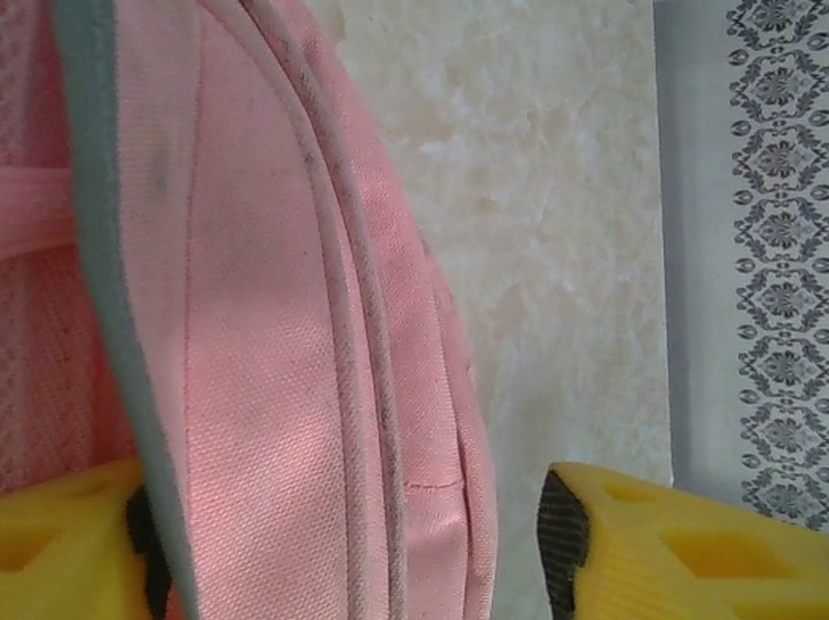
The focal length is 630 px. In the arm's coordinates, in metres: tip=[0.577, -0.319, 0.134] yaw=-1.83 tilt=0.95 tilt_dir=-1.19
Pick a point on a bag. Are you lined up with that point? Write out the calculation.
Bag: pixel (269, 355)
Going straight down, the gripper lands at: (277, 468)
Error right in the image ≈ -0.001 m
Error up in the image ≈ 0.019 m
Image right, in the arm's axes = (cos(yaw), sin(yaw)) = (cos(-1.83), sin(-1.83)) = (-0.256, -0.967)
Image up, in the arm's axes = (-sin(yaw), cos(yaw)) = (0.967, -0.256)
Move = error right * image right + error up * image up = -0.001 * (-0.256, -0.967) + 0.019 * (0.967, -0.256) = (0.019, -0.004) m
Target = tip + move = (0.577, -0.319) + (0.019, -0.004) = (0.596, -0.323) m
Length of the move = sqrt(0.019^2 + (-0.004)^2) = 0.019 m
Lined up (within 0.02 m)? 0.019 < 0.02, so yes
